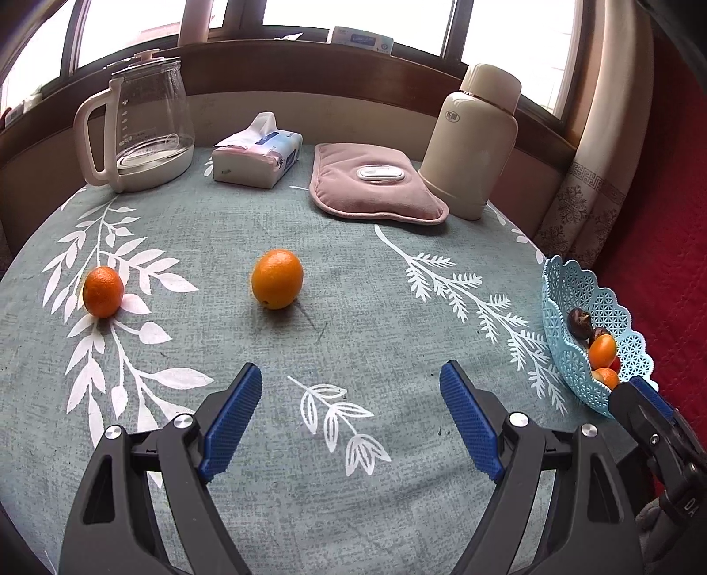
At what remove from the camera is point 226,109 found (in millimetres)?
408

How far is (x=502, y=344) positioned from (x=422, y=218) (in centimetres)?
16.8

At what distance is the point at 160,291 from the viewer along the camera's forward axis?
7.06 inches

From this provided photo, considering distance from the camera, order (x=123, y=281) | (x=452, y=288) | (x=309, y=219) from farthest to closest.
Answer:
1. (x=309, y=219)
2. (x=452, y=288)
3. (x=123, y=281)

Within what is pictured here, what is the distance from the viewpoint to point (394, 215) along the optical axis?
0.960 ft

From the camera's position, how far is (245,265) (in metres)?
0.218

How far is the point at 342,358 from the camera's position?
177 mm

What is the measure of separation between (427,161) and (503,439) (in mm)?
404

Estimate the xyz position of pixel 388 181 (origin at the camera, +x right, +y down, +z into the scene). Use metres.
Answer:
(0.047, -0.138, 0.318)

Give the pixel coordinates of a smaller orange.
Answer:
(103, 291)

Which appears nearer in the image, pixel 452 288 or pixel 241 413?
pixel 241 413

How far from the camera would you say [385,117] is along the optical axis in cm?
49.6

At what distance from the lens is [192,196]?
27.5 centimetres

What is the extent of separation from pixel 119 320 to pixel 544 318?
0.356 m

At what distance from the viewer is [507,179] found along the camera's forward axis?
66.8 centimetres

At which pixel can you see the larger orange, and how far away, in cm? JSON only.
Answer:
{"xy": [277, 279], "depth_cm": 17.8}

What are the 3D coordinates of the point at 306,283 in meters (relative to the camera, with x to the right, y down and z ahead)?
(-0.036, -0.007, 0.218)

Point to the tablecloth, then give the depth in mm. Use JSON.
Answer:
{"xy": [354, 283], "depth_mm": 230}

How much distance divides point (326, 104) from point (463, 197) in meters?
0.335

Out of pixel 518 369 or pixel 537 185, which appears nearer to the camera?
pixel 518 369
